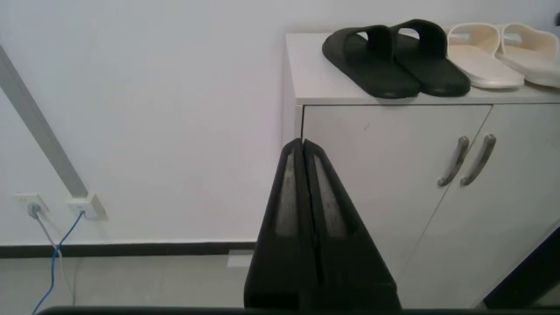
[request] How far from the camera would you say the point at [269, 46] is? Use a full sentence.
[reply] In this image, the depth of the point at [269, 46] is roughly 52.2cm.
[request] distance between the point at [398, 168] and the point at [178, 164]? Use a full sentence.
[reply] As the crow flies, the point at [398, 168] to the point at [178, 164] is 49.4cm.
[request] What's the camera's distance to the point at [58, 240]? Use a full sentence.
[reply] The estimated depth of the point at [58, 240] from the camera is 84.1cm.
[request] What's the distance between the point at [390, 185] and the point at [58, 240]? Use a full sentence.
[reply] distance from the point at [390, 185] to the point at [58, 240] is roughly 93.7cm
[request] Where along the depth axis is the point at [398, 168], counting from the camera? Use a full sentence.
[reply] Seen from the camera, the point at [398, 168] lies at a depth of 38.1cm.
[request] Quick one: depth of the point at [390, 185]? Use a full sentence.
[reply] The depth at the point at [390, 185] is 40.2cm.
